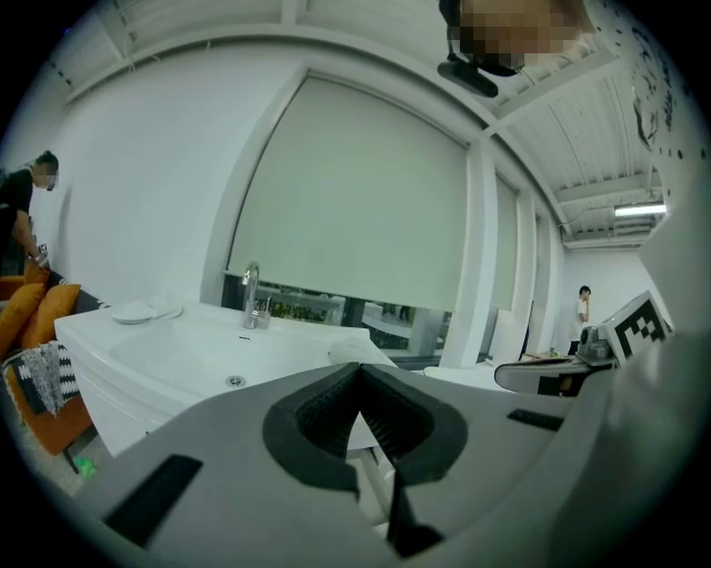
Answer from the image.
Comparing the point at [441, 296] with the point at [512, 292], the object at greater depth is the point at [512, 292].
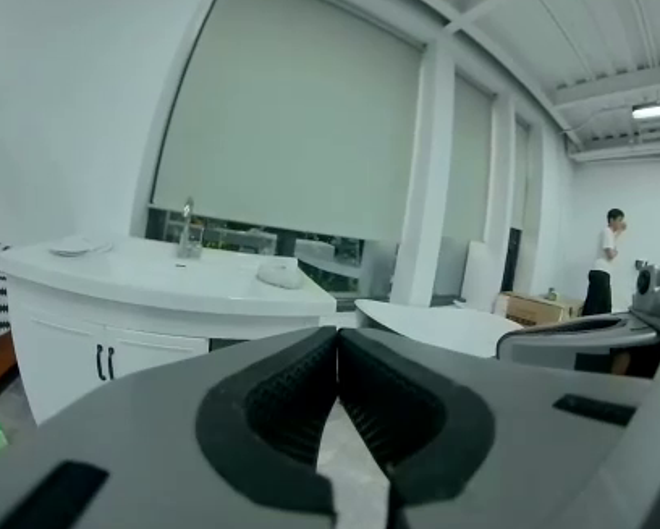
Comparing the point at [414, 275] with the point at [452, 215], the object at greater depth is the point at [452, 215].
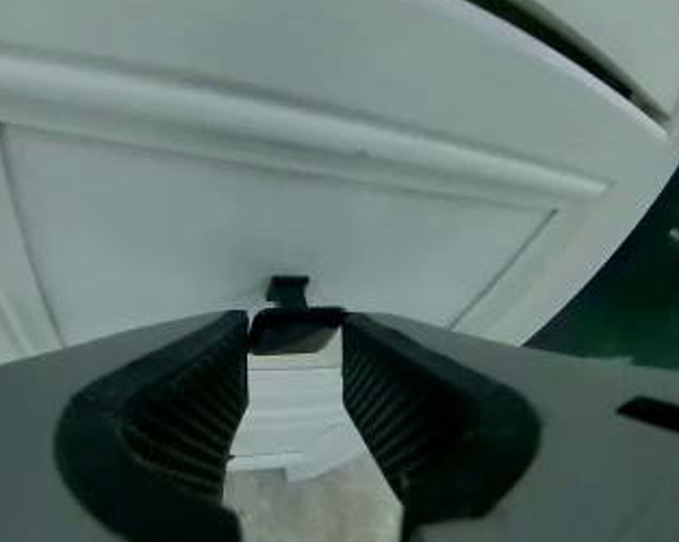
Comparing the point at [246, 226] with the point at [443, 7], the object at greater depth is the point at [246, 226].
